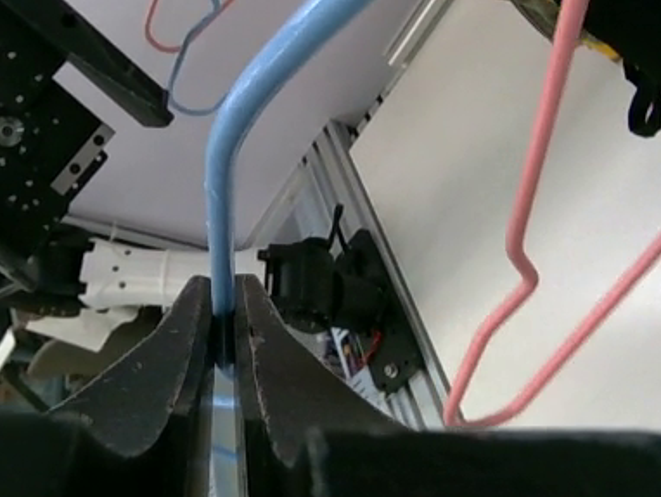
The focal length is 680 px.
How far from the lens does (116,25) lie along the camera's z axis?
78.4 centimetres

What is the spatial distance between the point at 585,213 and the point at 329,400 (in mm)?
545

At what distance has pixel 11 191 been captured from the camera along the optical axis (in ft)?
1.113

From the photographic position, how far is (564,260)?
0.592 metres

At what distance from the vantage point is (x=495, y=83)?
70.4 cm

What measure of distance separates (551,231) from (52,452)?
61.2cm

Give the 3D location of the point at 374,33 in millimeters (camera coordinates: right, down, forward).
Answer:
(56, -274, 862)

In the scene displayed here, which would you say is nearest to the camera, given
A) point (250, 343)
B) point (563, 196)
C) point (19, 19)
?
point (250, 343)

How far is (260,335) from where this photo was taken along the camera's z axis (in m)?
0.106

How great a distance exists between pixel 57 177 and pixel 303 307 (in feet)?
1.225

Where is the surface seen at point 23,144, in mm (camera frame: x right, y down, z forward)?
(-164, -55, 343)

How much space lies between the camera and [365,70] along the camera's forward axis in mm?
909

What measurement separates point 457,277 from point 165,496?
66.3 cm

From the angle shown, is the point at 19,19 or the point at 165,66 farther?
the point at 165,66

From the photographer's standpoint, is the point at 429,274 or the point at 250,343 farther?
the point at 429,274

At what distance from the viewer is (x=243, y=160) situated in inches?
39.28

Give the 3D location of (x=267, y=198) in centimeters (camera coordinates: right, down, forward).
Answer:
(-10.0, -7.9, 105.7)

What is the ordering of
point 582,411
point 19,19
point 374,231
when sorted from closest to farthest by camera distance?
point 19,19 < point 582,411 < point 374,231

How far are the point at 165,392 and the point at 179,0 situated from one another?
2.544 ft

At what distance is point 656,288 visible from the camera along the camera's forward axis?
521 mm

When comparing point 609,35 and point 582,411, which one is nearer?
point 609,35

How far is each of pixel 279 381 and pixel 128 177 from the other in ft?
3.029

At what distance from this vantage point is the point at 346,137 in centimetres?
95.8
